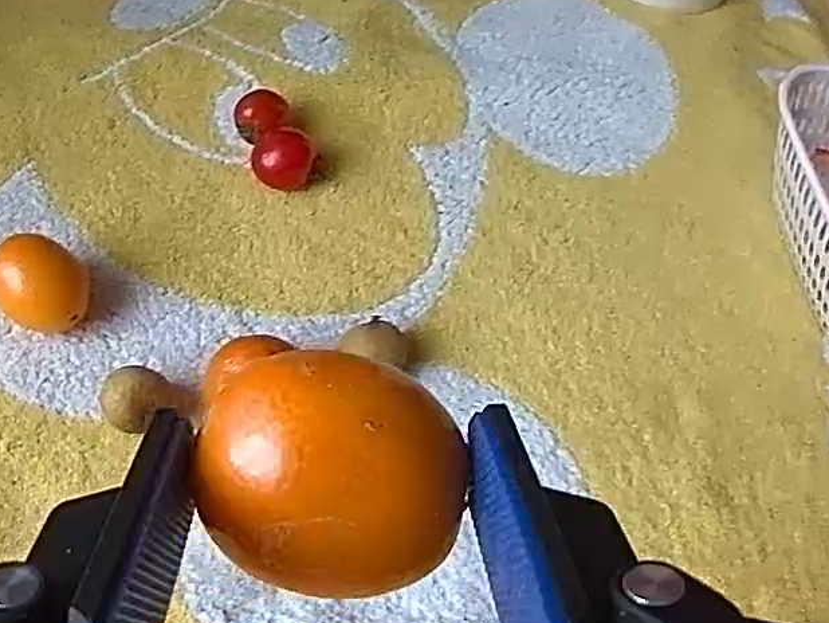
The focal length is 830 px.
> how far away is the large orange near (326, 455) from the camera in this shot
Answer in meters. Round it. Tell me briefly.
In this image, the depth of the large orange near (326, 455) is roughly 0.10 meters.
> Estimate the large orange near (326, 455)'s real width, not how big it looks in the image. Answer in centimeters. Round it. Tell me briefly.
The large orange near (326, 455) measures 4 centimeters across.
